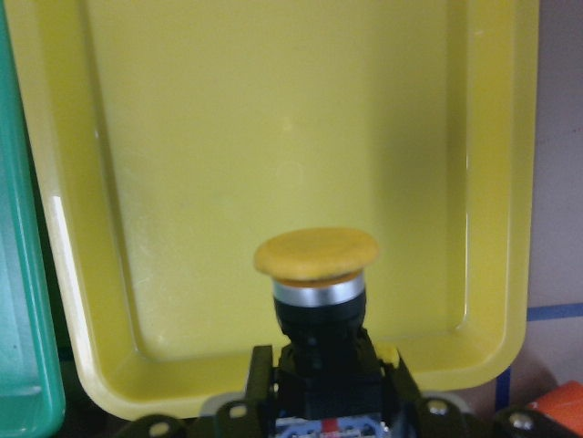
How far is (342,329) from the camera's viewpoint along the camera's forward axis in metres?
0.131

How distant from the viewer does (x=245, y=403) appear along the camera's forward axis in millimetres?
114

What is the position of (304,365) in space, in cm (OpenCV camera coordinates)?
(0.4, 4.7, 13.6)

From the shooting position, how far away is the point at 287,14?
0.236 m

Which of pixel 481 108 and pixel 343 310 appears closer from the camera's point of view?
pixel 343 310

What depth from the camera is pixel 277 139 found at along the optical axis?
0.251 meters

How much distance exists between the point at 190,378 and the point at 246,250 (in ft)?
0.282

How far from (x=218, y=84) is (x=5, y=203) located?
14.3 centimetres

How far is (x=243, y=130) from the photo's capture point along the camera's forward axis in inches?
9.78

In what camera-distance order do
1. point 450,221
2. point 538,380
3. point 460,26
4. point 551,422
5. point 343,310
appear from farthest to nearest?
1. point 538,380
2. point 450,221
3. point 460,26
4. point 343,310
5. point 551,422

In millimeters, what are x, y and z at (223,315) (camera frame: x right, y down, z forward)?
(-45, 61, 271)

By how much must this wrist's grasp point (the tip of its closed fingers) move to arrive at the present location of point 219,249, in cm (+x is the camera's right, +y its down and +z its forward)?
(-5.8, -3.9, 10.2)

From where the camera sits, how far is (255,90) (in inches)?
9.61

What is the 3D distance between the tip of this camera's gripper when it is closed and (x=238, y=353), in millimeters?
129

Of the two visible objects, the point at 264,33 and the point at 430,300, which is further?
the point at 430,300

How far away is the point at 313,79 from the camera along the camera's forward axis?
24.5cm

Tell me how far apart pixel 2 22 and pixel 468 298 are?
1.000 ft

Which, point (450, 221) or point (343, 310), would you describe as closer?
point (343, 310)

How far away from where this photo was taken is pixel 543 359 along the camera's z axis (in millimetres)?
293

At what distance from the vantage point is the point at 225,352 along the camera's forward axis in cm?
27.6

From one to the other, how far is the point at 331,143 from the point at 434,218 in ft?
0.265

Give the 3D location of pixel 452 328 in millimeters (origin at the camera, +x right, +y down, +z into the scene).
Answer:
(104, 72, 278)

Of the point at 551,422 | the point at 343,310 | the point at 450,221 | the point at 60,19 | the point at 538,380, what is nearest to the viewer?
the point at 551,422

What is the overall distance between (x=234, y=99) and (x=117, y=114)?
0.222 ft

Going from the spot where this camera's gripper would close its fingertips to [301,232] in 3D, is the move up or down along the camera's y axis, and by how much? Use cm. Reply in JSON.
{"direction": "up", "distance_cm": 5.3}

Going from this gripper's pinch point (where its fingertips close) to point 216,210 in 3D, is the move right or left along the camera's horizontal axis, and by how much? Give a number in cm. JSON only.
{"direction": "left", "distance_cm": 5.9}
